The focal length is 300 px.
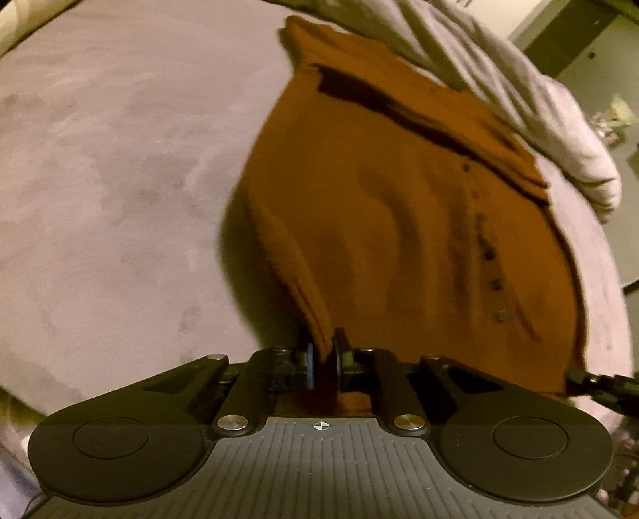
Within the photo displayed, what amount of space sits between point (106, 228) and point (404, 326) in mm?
193

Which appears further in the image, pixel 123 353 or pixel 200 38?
pixel 200 38

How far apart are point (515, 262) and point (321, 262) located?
0.688 feet

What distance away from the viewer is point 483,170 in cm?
31.5

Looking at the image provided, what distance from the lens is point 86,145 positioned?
0.485 feet

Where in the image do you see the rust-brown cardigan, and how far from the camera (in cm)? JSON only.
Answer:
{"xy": [399, 224], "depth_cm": 22.2}

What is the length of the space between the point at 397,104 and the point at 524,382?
0.302 metres

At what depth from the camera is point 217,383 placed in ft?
0.266

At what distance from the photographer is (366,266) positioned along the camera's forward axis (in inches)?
7.50

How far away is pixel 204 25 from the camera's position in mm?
264

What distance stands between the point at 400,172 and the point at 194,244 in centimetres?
18.1

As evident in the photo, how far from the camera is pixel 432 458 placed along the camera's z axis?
47 mm

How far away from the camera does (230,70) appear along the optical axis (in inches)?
9.28

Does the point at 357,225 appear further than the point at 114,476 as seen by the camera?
Yes

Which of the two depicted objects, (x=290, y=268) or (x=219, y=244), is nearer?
(x=290, y=268)

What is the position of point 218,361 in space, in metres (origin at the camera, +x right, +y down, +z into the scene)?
(-0.033, 0.032, 0.089)

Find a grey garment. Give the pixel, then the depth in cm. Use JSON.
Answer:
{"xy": [519, 92], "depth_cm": 43.5}

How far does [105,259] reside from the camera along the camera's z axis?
0.132 m

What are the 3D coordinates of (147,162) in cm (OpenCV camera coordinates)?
(-11.3, -6.5, 16.3)
